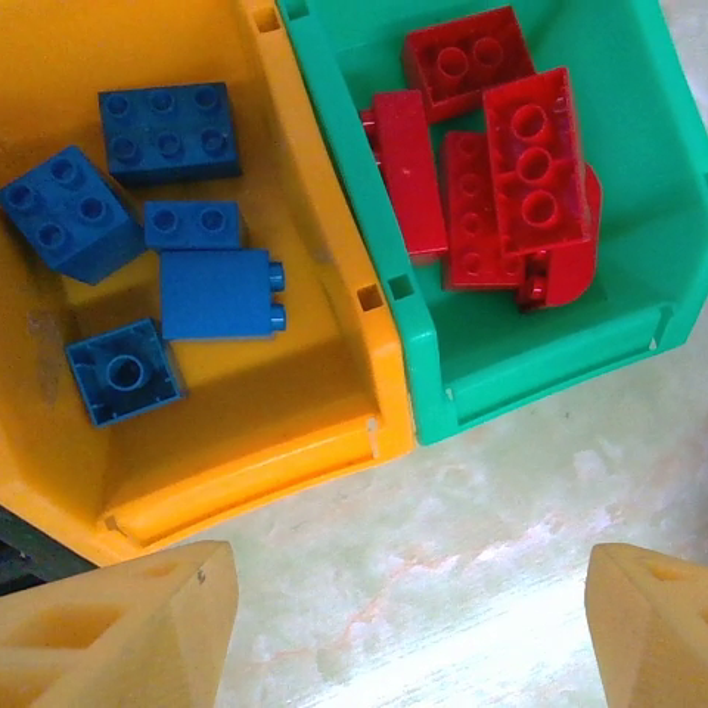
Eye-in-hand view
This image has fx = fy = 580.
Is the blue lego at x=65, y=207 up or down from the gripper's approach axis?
up
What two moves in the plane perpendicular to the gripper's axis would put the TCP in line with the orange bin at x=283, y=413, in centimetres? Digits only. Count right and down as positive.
-5.3, 6.6
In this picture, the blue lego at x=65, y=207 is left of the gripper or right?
left
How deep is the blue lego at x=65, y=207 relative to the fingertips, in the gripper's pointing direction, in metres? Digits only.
0.124
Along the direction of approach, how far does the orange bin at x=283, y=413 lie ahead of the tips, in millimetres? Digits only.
127
